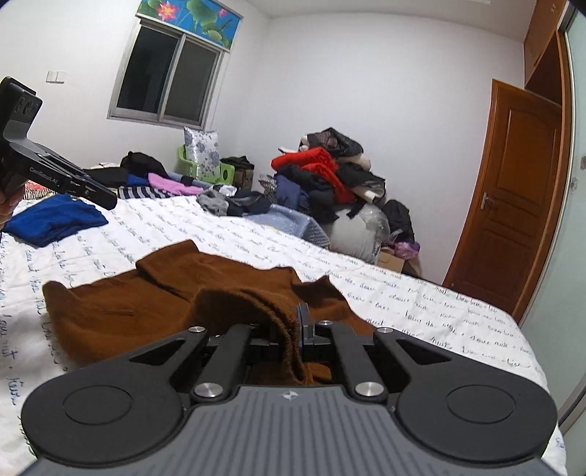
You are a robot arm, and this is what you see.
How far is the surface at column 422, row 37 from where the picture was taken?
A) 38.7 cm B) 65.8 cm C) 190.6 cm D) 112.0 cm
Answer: C
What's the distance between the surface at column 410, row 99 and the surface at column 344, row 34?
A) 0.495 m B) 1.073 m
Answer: B
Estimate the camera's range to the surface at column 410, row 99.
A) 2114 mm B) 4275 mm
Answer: A
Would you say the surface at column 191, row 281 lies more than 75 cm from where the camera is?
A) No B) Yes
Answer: A
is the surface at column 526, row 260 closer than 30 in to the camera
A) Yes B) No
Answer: B
